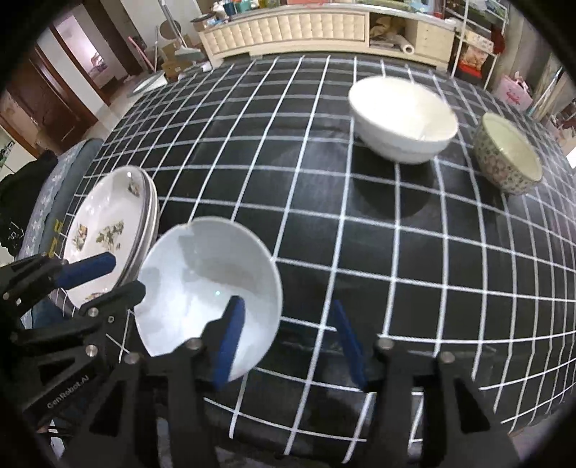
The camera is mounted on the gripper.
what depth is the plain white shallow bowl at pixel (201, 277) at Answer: Roughly 0.167 m.
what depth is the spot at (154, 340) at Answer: Roughly 0.125 m.
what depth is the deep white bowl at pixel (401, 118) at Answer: Roughly 0.200 m.
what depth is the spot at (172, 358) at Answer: Roughly 0.069 m.
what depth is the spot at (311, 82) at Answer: Roughly 0.274 m.
